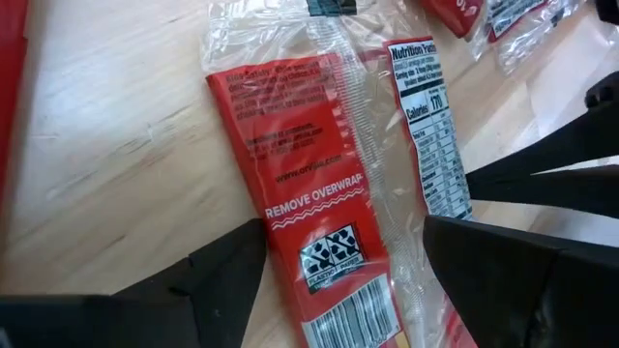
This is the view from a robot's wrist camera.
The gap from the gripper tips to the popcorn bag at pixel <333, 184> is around 1.7 cm.
